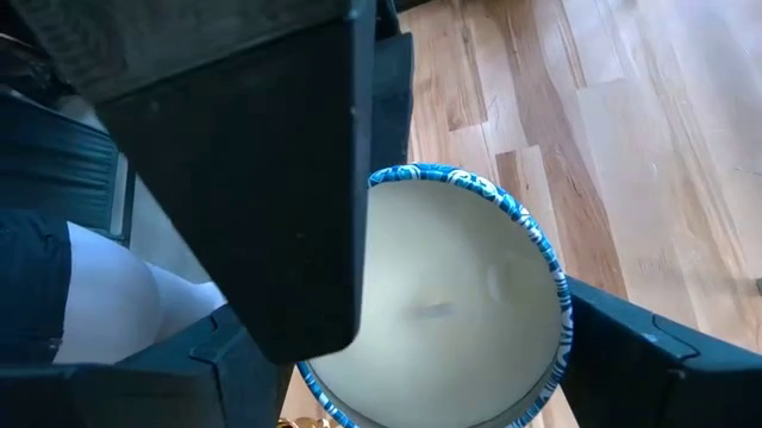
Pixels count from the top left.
I need the distance between the fingertips and the blue-patterned cup. Report lengths in inches. Roughly is fine. Reply in plain English.

About 1 inch.

Up or down relative to the camera picture to get the arm pointing at the blue patterned candle tin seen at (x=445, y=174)? Reply in plain English.

It has to go up to point at the blue patterned candle tin.

